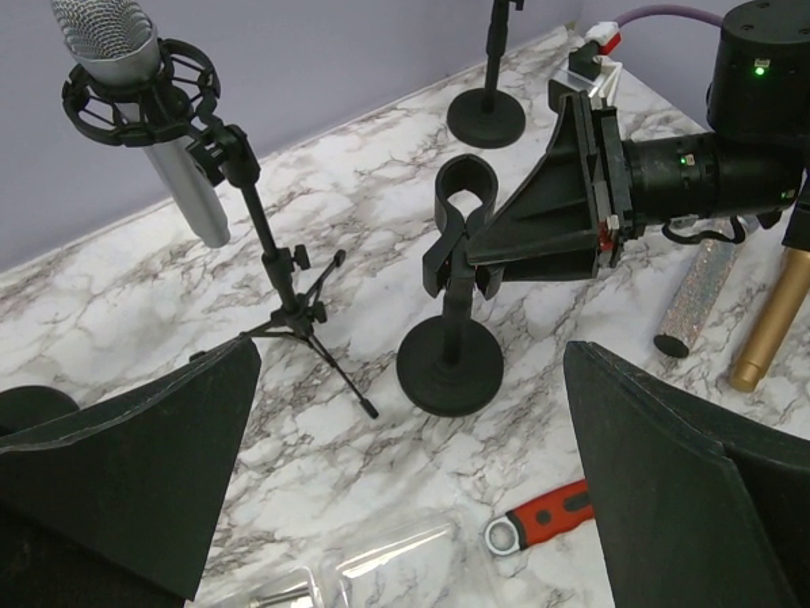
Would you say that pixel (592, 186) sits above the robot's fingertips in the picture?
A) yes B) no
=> A
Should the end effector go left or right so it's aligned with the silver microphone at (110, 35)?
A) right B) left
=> B
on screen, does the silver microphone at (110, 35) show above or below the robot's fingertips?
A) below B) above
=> B
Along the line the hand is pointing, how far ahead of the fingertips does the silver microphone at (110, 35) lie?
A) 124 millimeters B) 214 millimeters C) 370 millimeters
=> B
